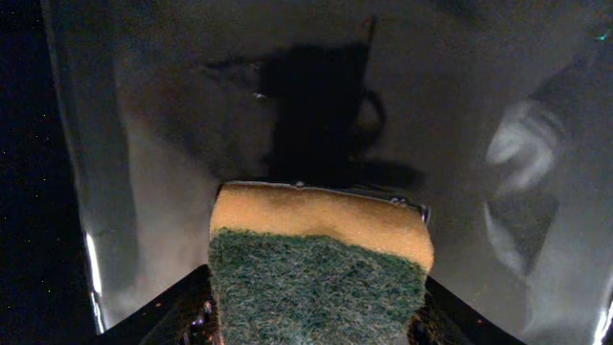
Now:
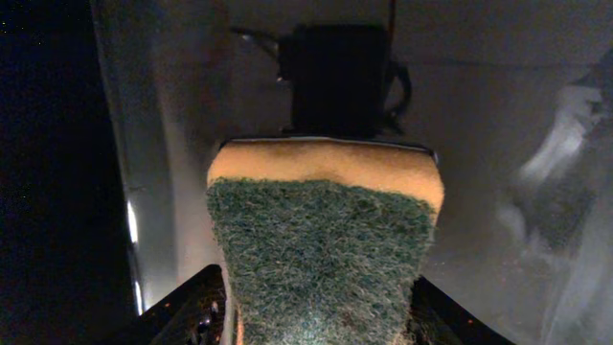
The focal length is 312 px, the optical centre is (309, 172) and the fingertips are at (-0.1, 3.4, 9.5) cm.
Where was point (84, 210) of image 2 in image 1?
[42, 261]
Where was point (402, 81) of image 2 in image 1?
[375, 107]
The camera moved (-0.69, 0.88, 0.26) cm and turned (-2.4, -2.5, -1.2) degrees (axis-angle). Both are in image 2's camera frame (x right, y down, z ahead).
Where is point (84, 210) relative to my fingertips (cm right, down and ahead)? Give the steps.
In image 1: (42, 261)
Lens distortion: small
Without the rotation = (42, 261) rotated by (2.4, 2.5, 1.2) degrees = (66, 239)
Shift in y = 239 − 210 = 29 px
Pixels from centre = 239 − 172 = 67 px
Depth = (focal length × move down − pixels from centre × move ahead) / shift = (312 × 0.88 − 67 × 0.26) / 29 = (274.56 − 17.42) / 29 = 257.14 / 29 = 8.9 cm
Right of the camera = (x − centre x) × depth / focal length = (84 − 309) × 8.9 / 312 = -6.4 cm
Down from the camera = (y − centre y) × depth / focal length = (210 − 172) × 8.9 / 312 = 1.1 cm
From the fingertips = (right, down, depth) − fingertips = (-6.4, 1.1, 8.9) − (-0.1, 3.4, 9.5) = (-6.3, -2.3, -0.6) cm
If I closed now, would that point be between the fingertips? no
